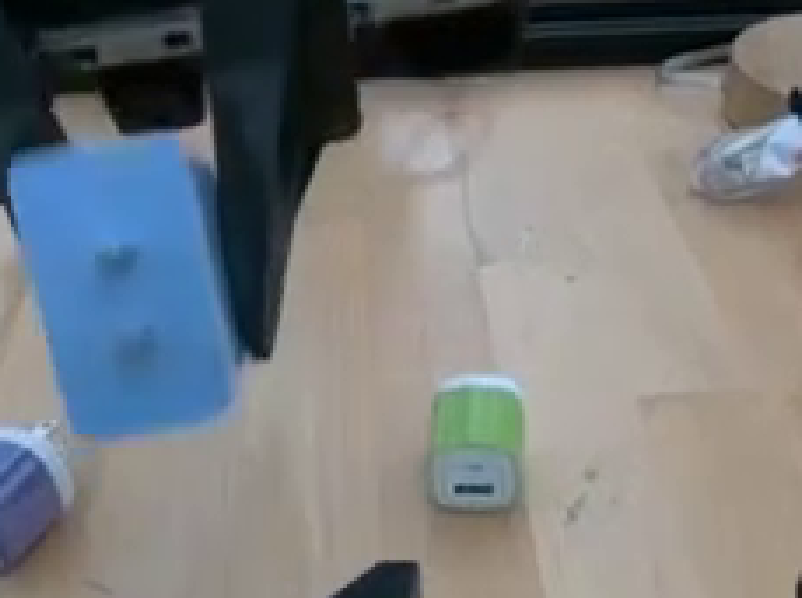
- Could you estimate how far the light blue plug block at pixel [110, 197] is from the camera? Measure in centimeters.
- Estimated at 17.5 centimeters.
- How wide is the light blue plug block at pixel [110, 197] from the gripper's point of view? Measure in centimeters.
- 2.9 centimeters wide.
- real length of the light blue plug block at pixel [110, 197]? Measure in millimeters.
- Around 45 millimeters long.
